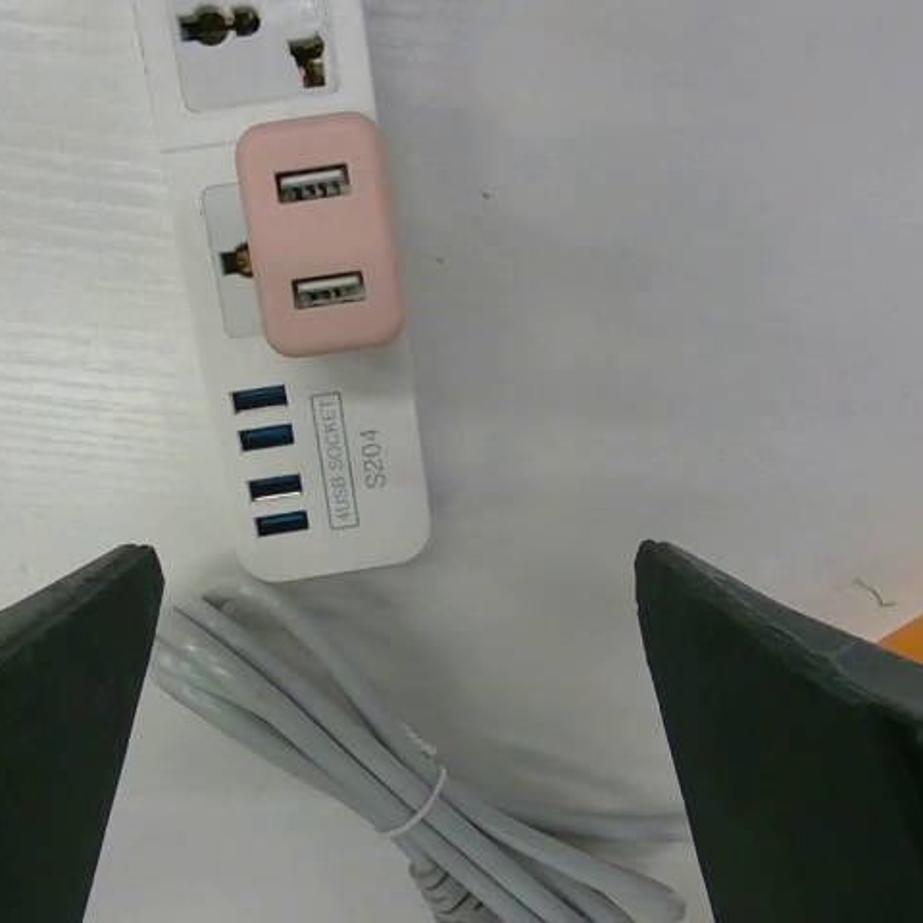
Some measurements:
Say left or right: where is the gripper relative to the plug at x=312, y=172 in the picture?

right

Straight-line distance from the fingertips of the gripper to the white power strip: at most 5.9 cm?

no

